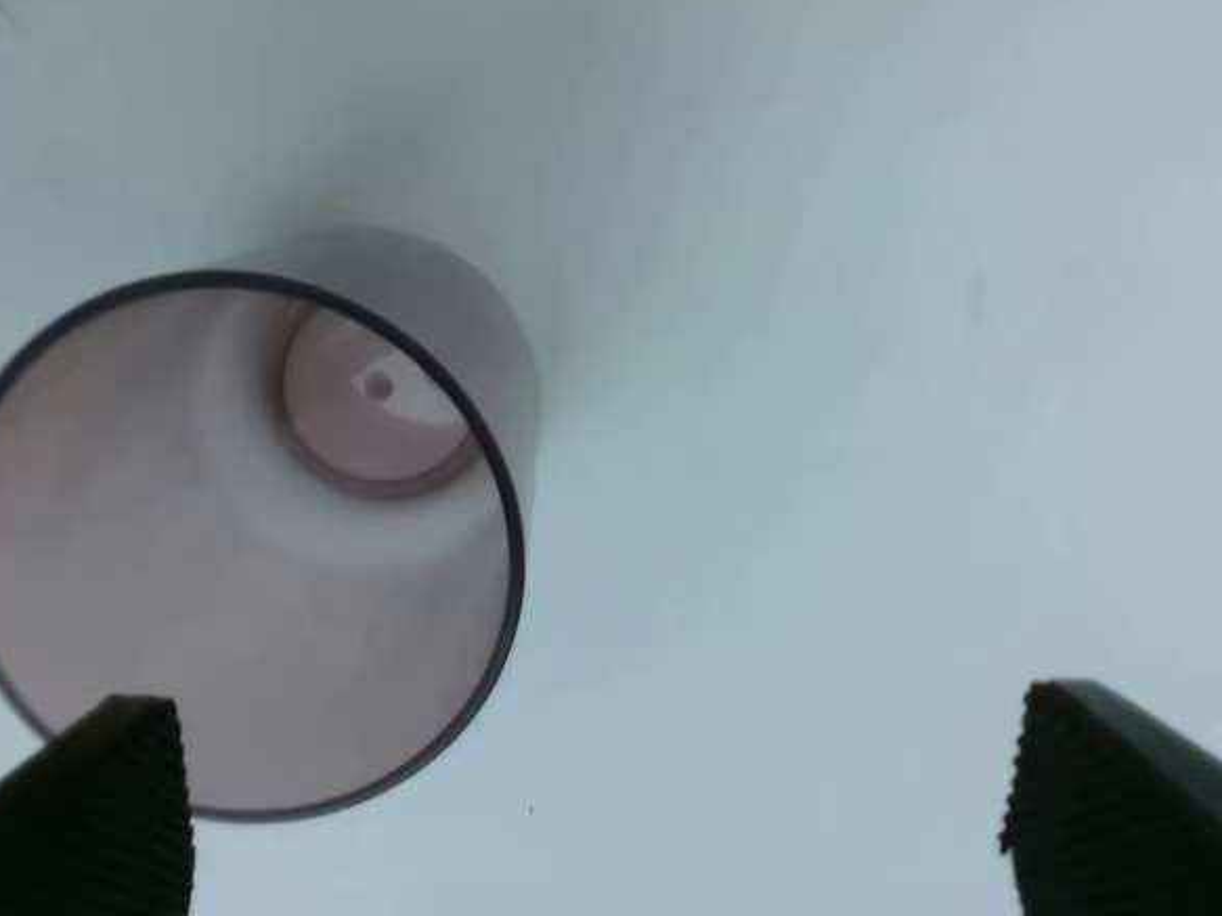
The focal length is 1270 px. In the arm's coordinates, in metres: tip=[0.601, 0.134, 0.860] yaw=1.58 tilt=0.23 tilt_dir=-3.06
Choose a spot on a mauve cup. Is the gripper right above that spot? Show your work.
Mauve cup: at (242, 495)
Going straight down, the gripper lands at: (588, 485)
Gap right in the picture ≈ -0.061 m
Gap up in the picture ≈ 0.000 m
Picture right, in the arm's axes = (cos(yaw), sin(yaw)) = (cos(1.58), sin(1.58)) = (-0.009, 1.000)
Picture up, in the arm's axes = (-sin(yaw), cos(yaw)) = (-1.000, -0.009)
Move = gap right · picture right + gap up · picture up = -0.061 · (-0.009, 1.000) + 0.000 · (-1.000, -0.009) = (0.001, -0.061) m
Goal = tip + move = (0.601, 0.134) + (0.001, -0.061) = (0.602, 0.073) m
Distance to move = √(0.001² + (-0.061)²) = 0.061 m
Lined up (within 0.02 m)? 0.061 ≥ 0.02, so no
